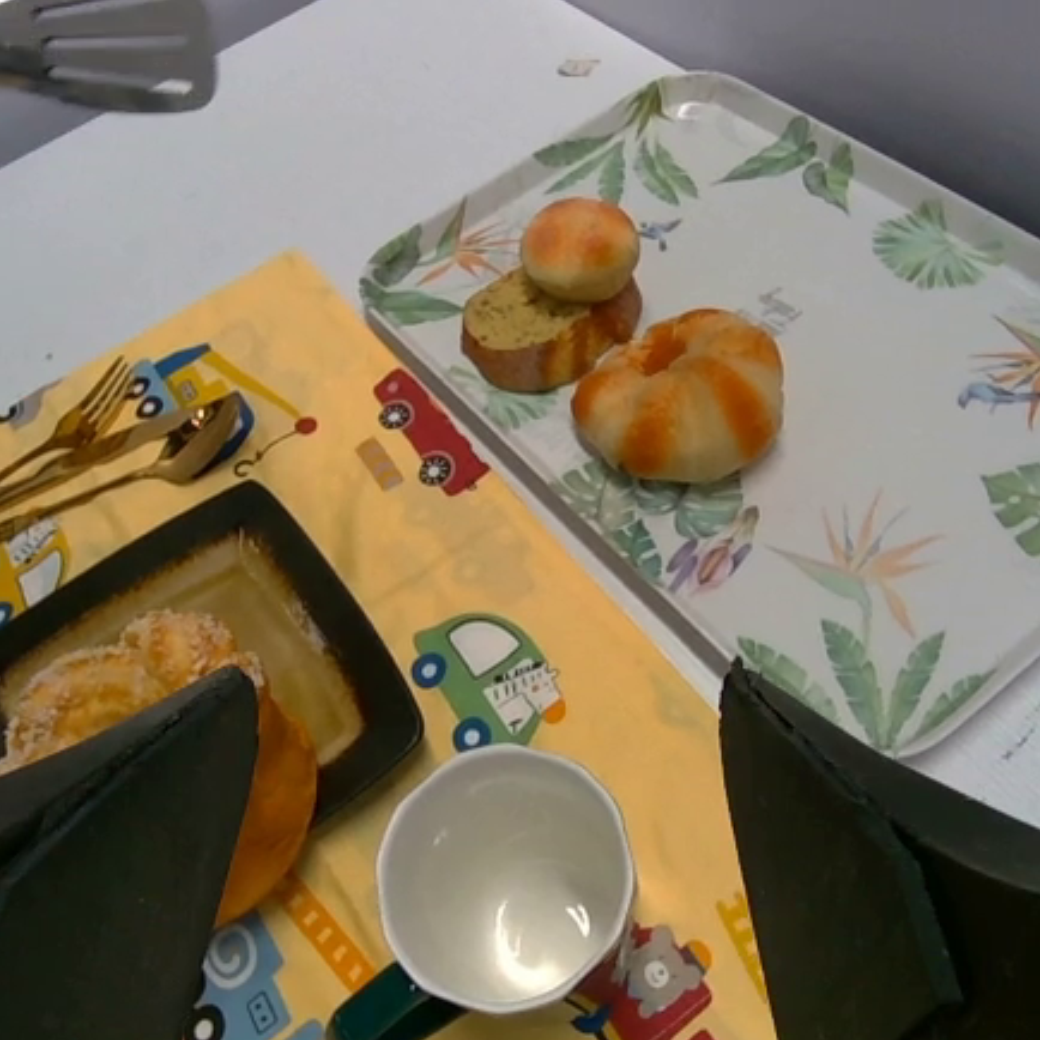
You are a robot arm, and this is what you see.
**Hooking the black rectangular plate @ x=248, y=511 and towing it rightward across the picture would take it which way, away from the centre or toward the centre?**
toward the centre

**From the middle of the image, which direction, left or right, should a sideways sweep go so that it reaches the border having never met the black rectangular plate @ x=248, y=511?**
right

